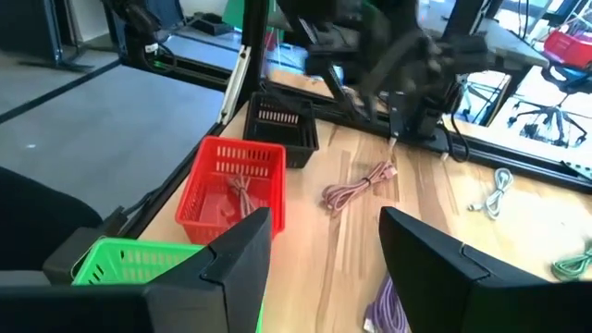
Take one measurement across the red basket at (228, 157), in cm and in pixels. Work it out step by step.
Physical size ≈ 11.7 cm
Edges: (184, 189), (284, 191)
Size in pixels = sqrt((284 - 184)^2 + (191 - 189)^2) = 100 px
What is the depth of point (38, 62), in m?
2.17
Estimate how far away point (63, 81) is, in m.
2.05
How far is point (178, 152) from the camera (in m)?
1.72
